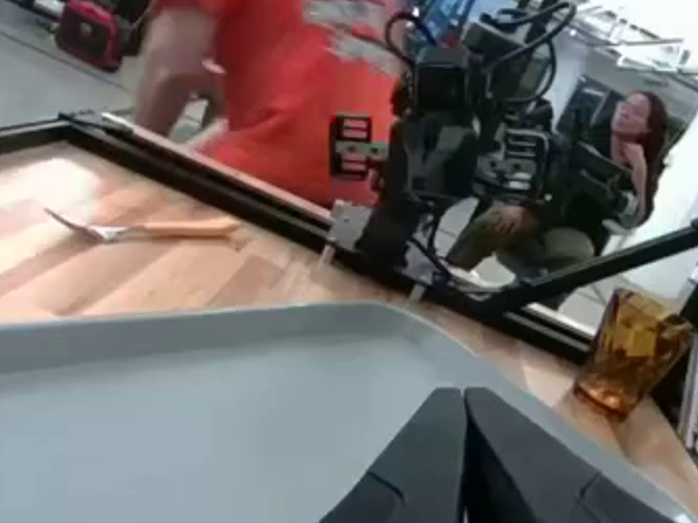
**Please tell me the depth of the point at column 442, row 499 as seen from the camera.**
The camera is 6.6 centimeters from the point at column 442, row 499.

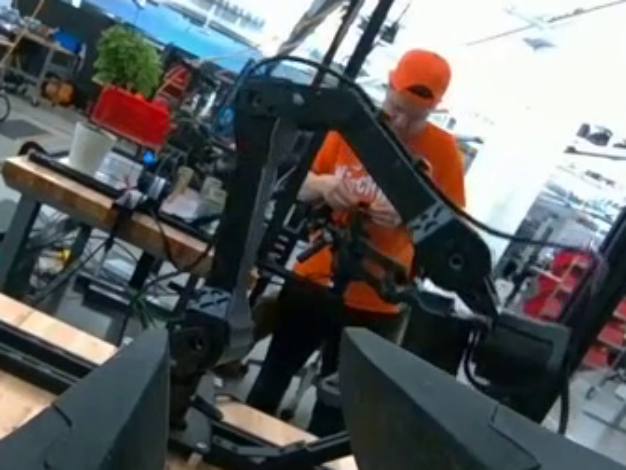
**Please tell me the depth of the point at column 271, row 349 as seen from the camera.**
The camera is 195.9 centimeters from the point at column 271, row 349.

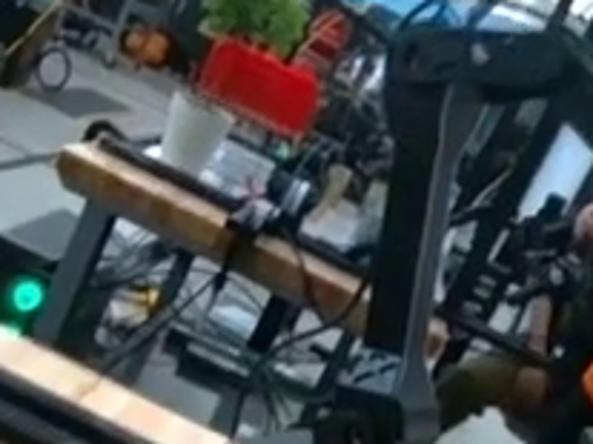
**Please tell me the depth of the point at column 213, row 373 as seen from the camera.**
The camera is 283.7 centimeters from the point at column 213, row 373.

